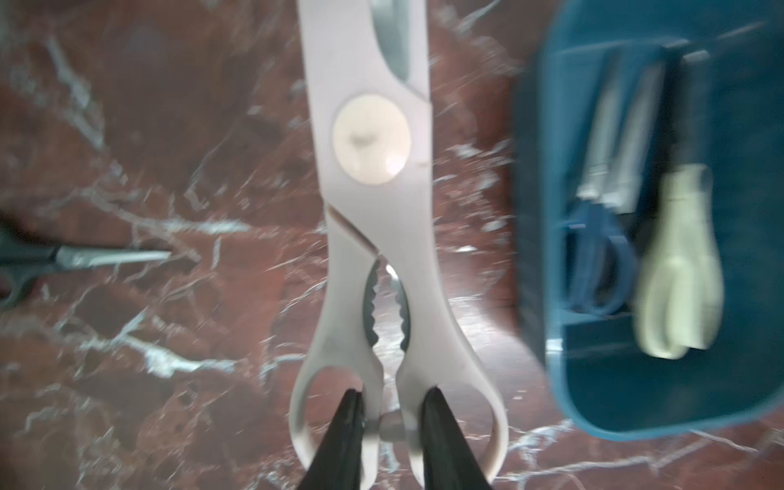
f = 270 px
Q1. What's the physical length of the blue handle at (597,230)?
A1. 70 millimetres

Q2. Depth estimate for the blue handle at (597,230), please.
A2. 182 millimetres

Q3. Not the length, the width: how wide is the blue handle at (597,230)?
A3. 43 millimetres

